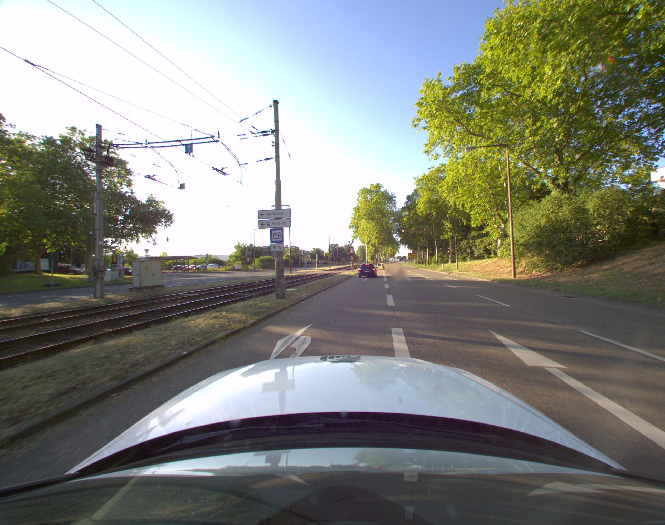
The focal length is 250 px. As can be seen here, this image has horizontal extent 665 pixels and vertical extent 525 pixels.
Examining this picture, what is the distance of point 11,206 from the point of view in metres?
21.7

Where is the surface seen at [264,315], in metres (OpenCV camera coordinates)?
(-2.01, 1.48, 6.89)

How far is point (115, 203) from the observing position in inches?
1463

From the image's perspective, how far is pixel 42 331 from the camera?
20.9 ft

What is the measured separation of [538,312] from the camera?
715 cm

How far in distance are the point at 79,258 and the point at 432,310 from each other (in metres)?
84.5

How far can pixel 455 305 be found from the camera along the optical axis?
8.53m

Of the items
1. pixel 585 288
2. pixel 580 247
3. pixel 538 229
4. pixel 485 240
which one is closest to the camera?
pixel 585 288

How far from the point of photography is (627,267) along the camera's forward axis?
12.7 m

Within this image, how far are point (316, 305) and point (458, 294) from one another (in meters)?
6.69

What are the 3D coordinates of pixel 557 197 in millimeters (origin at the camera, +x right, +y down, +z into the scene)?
(14585, -4139, 16494)

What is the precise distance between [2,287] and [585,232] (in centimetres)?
4432

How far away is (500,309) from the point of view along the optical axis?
782cm

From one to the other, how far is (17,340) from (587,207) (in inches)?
964

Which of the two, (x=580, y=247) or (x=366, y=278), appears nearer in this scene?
(x=580, y=247)

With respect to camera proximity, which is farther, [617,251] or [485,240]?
[485,240]

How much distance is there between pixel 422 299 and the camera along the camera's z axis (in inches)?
396

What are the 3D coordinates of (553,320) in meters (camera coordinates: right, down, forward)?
(5.44, 1.47, 6.27)

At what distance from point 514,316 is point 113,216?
4992 centimetres

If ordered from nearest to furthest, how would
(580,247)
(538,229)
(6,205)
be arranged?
(580,247) < (538,229) < (6,205)

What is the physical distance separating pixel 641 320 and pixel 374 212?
167 ft

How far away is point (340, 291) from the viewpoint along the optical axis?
13.2 metres

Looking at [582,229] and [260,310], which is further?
[582,229]
